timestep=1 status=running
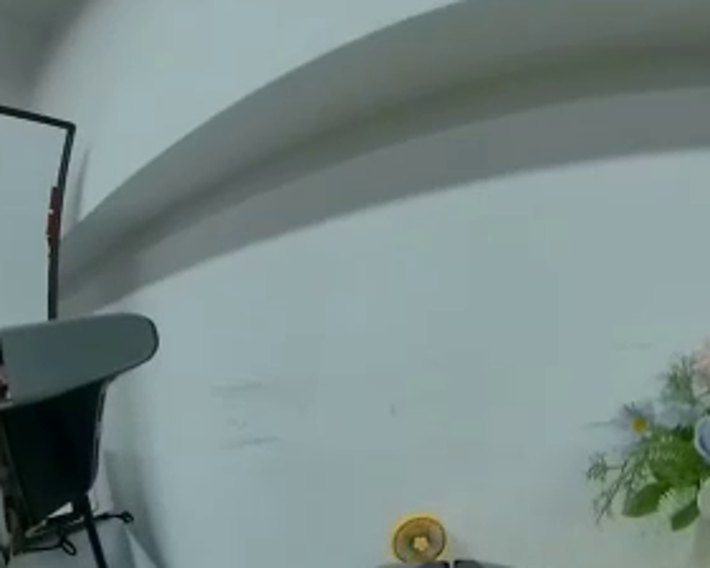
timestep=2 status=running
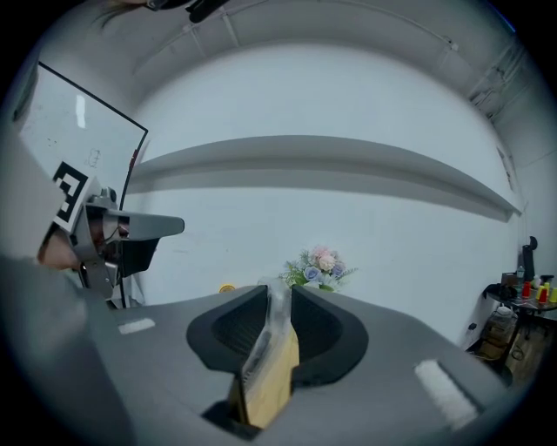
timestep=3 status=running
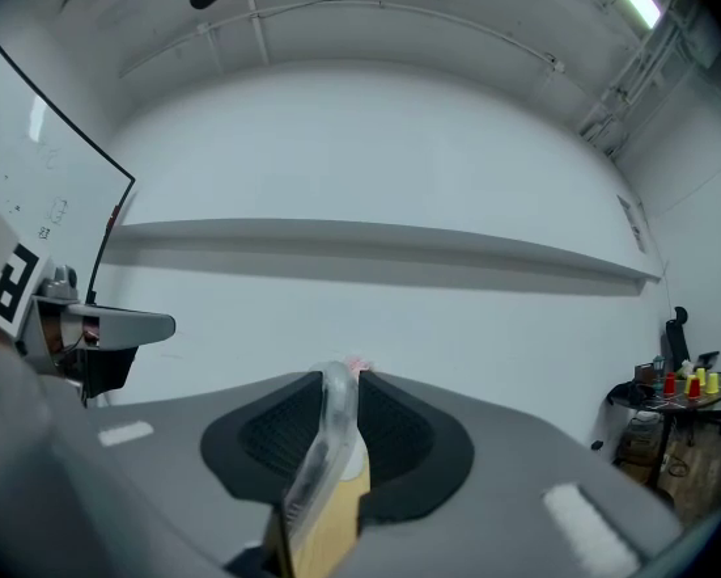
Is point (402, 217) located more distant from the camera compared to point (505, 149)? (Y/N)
N.

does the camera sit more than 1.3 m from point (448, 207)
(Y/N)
N.

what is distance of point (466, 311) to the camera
0.716 m.

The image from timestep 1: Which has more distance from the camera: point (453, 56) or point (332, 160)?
Point (332, 160).

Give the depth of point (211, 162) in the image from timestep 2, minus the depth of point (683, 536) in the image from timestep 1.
0.378 m.

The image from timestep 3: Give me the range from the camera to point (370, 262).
0.726 m.

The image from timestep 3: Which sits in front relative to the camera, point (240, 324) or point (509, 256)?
Point (240, 324).

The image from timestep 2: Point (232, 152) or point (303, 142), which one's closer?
Point (303, 142).

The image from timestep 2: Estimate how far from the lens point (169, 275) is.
0.601 m.

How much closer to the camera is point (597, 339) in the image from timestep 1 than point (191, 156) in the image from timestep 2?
0.198 m.

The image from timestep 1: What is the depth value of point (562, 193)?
0.439 m.

